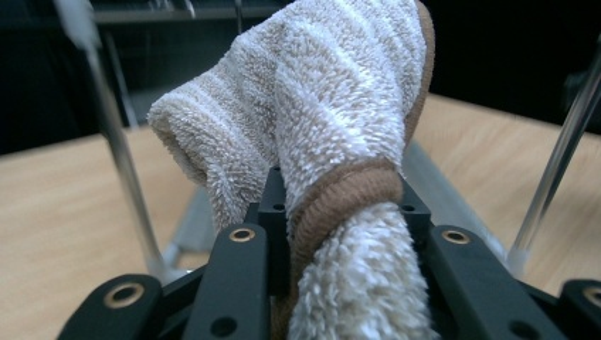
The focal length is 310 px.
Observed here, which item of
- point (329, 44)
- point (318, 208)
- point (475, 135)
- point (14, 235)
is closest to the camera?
point (318, 208)

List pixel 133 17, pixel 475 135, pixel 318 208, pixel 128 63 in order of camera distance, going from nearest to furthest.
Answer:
pixel 318 208 < pixel 475 135 < pixel 133 17 < pixel 128 63

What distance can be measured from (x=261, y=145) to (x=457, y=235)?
0.073m

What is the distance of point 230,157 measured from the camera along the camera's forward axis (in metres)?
0.112

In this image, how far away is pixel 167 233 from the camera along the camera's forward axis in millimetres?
274

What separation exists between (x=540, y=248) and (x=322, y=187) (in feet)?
0.899

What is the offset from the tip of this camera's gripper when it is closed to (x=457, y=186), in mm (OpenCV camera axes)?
(162, 10, 224)

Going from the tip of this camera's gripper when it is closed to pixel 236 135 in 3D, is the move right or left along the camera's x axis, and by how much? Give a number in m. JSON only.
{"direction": "left", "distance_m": 0.034}

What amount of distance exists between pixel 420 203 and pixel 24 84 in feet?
5.477

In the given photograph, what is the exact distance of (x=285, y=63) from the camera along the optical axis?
0.333 ft

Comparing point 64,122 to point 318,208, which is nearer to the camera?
point 318,208

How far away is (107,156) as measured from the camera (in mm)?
401

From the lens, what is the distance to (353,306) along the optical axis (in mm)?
57

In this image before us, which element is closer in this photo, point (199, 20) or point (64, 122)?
point (199, 20)

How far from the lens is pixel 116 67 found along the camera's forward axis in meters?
1.395

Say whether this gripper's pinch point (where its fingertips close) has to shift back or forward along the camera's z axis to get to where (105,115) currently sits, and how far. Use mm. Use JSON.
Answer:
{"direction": "forward", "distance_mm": 51}

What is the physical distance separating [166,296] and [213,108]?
78mm

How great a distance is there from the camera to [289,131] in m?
0.091

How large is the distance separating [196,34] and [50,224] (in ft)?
5.870

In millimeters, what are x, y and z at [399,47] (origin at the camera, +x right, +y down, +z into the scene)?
(34, -43, 107)

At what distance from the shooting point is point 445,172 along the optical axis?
36.3 cm

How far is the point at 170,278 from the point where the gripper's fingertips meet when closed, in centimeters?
17.3

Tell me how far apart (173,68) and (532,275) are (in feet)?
6.211

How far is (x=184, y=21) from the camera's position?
1163 mm

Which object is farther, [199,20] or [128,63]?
[128,63]

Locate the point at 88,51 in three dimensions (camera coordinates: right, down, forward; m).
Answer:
(-0.104, -0.058, 0.150)

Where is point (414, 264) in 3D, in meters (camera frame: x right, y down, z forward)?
(0.024, 0.020, 0.065)
